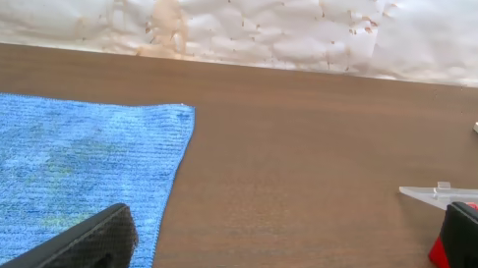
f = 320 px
How far do the arm's fingertips sit from the cloth at (72, 157)?
32.5cm
